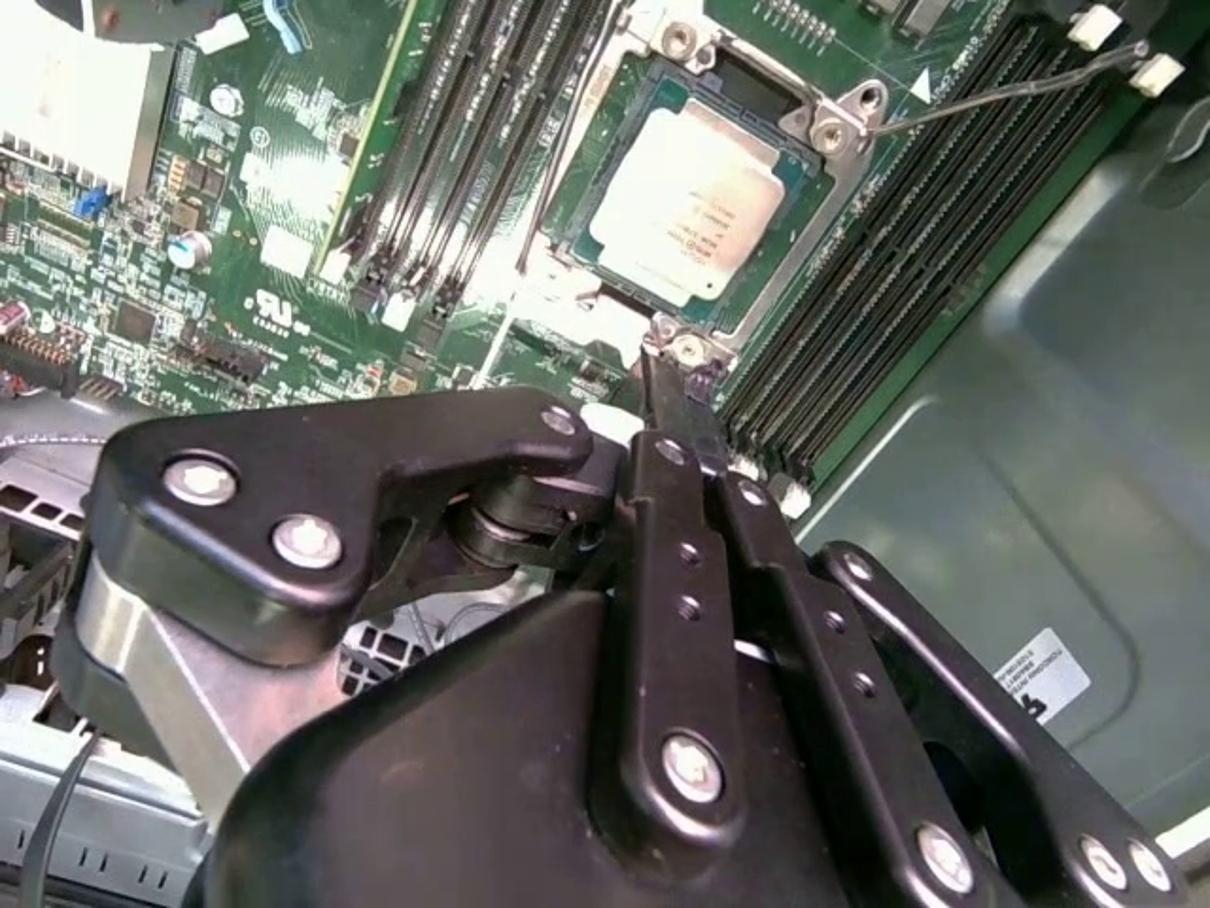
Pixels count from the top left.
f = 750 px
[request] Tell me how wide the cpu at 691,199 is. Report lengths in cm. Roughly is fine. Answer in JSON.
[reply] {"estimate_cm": 4}
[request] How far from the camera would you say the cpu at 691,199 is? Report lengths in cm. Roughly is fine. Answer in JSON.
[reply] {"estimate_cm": 20}
